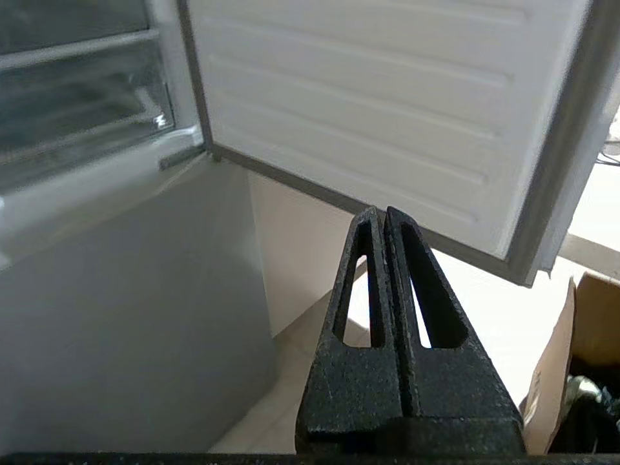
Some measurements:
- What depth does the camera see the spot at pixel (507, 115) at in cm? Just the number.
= 38.6
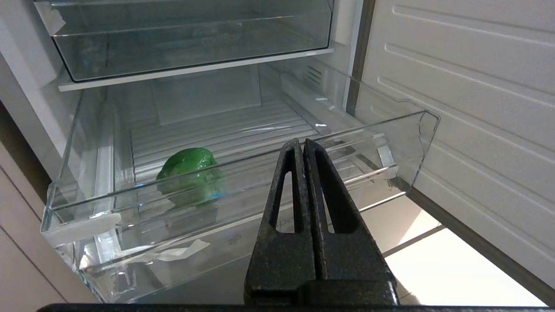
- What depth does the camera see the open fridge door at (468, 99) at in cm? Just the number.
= 33.1
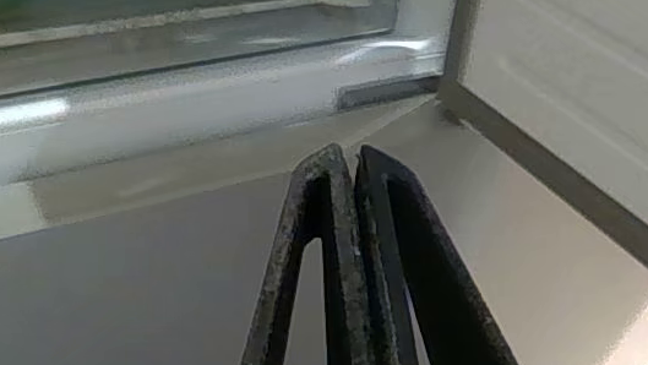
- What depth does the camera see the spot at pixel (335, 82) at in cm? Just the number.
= 58.4
